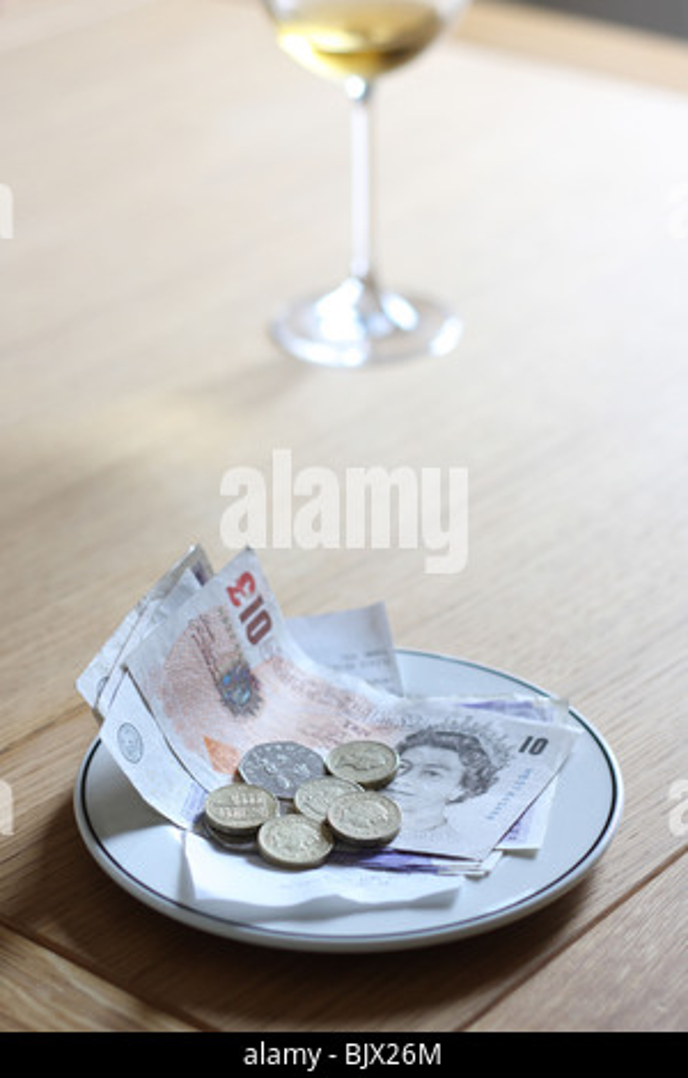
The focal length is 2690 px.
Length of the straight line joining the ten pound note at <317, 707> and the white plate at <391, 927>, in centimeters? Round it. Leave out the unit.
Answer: 13
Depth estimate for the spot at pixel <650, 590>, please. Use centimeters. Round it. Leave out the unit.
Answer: 99
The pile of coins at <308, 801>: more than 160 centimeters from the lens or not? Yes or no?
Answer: no
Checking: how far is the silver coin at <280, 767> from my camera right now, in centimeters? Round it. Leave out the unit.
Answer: 83
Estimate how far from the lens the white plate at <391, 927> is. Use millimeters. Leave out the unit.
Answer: 764
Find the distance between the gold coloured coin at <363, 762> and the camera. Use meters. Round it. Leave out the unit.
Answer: 0.83
